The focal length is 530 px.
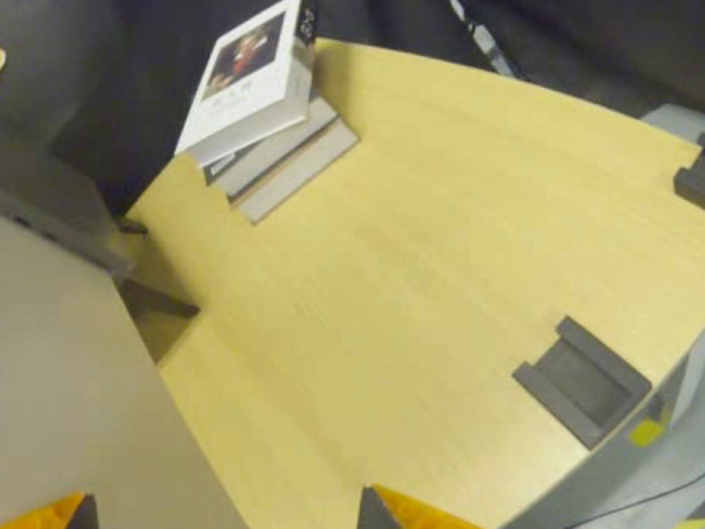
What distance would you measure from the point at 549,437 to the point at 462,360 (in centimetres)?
8.5

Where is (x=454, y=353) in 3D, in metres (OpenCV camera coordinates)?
(0.071, 0.066, 0.338)

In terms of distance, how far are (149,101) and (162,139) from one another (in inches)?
3.18

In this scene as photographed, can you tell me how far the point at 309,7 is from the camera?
0.564 metres

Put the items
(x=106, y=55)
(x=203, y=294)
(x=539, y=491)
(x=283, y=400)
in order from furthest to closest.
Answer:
1. (x=106, y=55)
2. (x=203, y=294)
3. (x=283, y=400)
4. (x=539, y=491)

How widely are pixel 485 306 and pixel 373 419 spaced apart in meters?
0.117

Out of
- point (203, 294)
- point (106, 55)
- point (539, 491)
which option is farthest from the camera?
point (106, 55)

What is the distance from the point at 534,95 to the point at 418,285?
215 millimetres

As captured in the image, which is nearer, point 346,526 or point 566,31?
point 346,526

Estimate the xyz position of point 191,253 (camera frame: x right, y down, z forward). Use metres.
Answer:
(-0.188, -0.016, 0.578)

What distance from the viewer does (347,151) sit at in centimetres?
50.5

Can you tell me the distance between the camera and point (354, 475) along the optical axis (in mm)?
328

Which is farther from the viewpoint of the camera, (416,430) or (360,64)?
(360,64)

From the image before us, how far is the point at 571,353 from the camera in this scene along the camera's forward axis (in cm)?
28.7

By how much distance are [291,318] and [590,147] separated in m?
0.295

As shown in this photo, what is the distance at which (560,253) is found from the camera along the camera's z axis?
0.329 metres

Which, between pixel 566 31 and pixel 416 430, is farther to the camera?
pixel 566 31

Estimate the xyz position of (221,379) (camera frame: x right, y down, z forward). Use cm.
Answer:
(-11.8, 12.0, 44.8)

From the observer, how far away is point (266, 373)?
422 mm

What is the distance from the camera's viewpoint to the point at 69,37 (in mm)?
657

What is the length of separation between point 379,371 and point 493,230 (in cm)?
14.2

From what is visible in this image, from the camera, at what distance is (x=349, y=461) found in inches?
13.22

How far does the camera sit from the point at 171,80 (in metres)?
0.778
